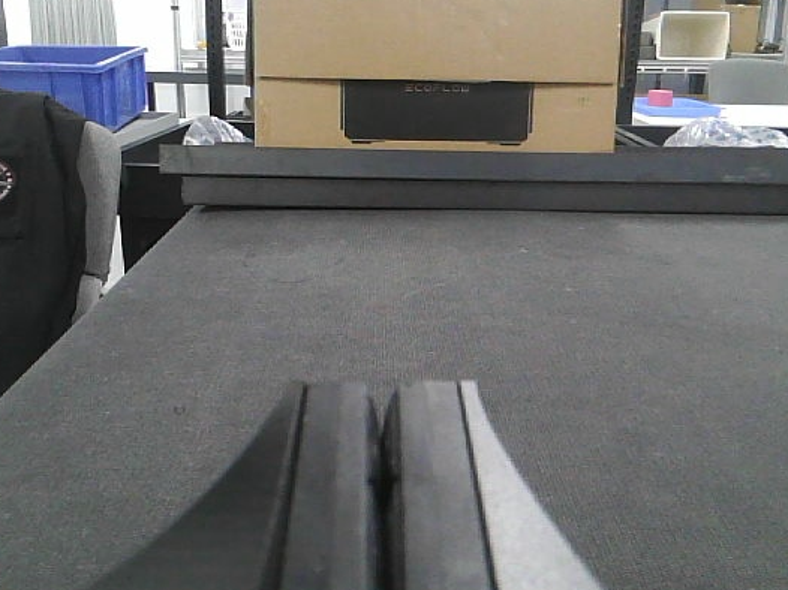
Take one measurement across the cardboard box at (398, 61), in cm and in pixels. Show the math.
Physical size ≈ 45.7 cm
Edges: (255, 60), (618, 65)
Size in the image = √((618 − 255)² + (65 − 60)²) = 363 px
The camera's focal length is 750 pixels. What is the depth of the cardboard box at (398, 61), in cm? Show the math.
Distance from the camera = focal length × physical size ÷ size in the image = 750 × 45.7 ÷ 363 = 94.4 cm
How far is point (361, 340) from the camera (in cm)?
57.2
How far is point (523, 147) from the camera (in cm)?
97.6
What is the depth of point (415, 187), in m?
0.92
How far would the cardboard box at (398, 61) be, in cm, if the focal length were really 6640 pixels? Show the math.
Distance from the camera = focal length × physical size ÷ size in the image = 6640 × 45.7 ÷ 363 = 835.9 cm
